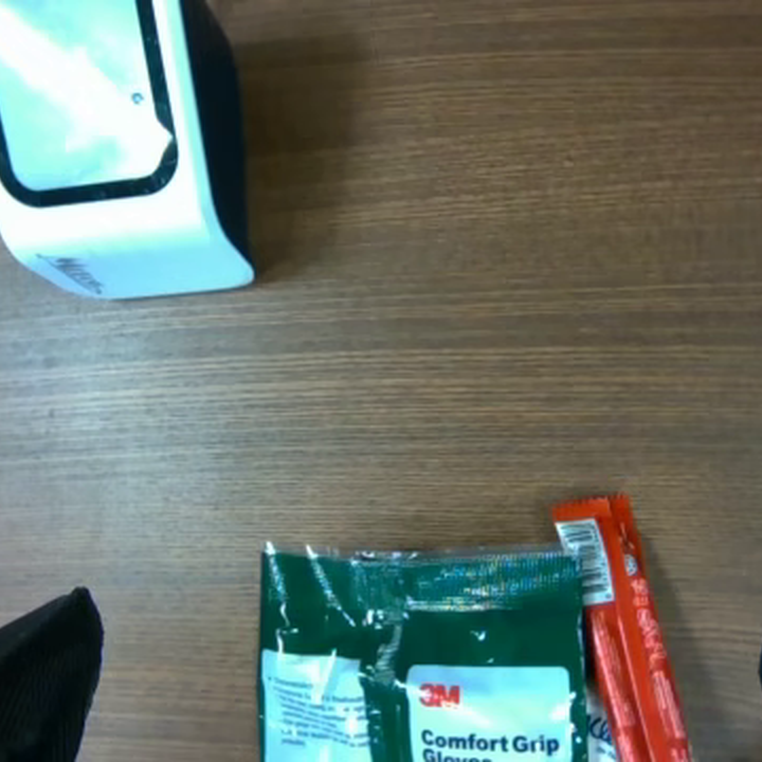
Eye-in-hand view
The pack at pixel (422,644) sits 17.8 centimeters from the gripper's fingertips.
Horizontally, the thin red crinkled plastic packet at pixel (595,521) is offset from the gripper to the right.
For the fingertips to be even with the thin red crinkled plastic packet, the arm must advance 15.1 centimeters.
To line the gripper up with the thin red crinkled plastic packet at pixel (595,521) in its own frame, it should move 6.3 centimeters to the right and 9.2 centimeters down.
